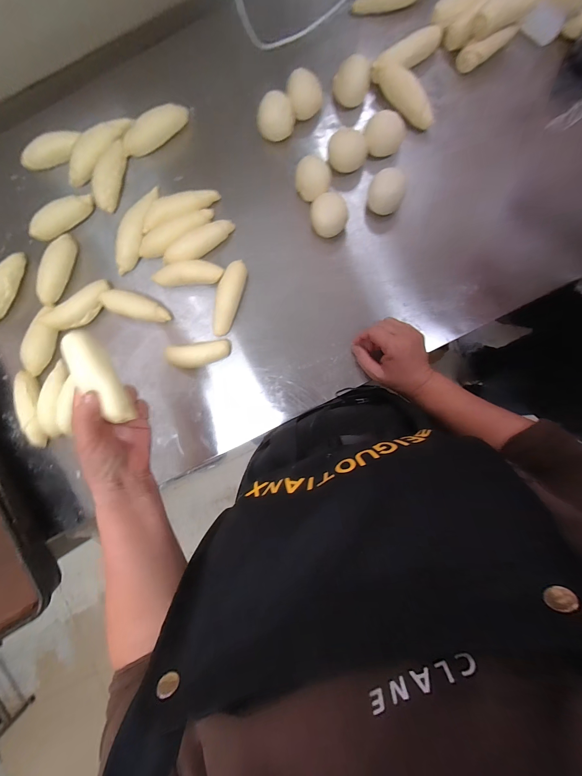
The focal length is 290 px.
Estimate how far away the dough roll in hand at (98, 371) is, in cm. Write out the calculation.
Endpoints: (68, 332), (122, 423)
Physical span ≈ 11.0 cm
Apparent span = √((122 − 68)² + (423 − 332)²) = 106 px
Distance from the camera = focal length × physical span / apparent span = 290 × 11.0 / 106 = 30.1 cm
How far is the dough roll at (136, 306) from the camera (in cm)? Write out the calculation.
Endpoints: (100, 296), (172, 317)
Physical span ≈ 11.7 cm
Apparent span = √((172 − 100)² + (317 − 296)²) = 75 px
Distance from the camera = focal length × physical span / apparent span = 290 × 11.7 / 75 = 45.2 cm
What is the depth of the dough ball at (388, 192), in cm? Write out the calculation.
Endpoints: (386, 168), (386, 216)
Physical span ≈ 7.3 cm
Apparent span = 216 − 168 = 48 px
Distance from the camera = focal length × physical span / apparent span = 290 × 7.3 / 48 = 44.1 cm
